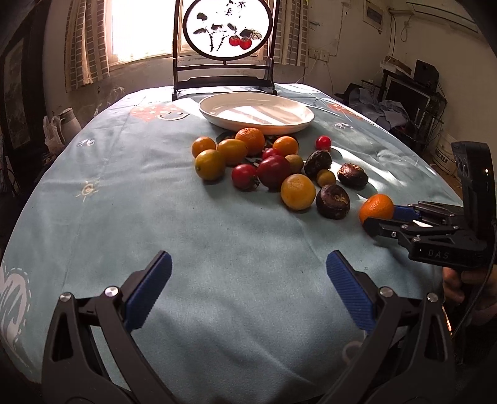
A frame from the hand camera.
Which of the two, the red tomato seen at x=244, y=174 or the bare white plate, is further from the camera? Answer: bare white plate
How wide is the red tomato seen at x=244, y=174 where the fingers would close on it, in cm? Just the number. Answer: 2.9
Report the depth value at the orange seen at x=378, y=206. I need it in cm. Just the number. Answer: 17.3
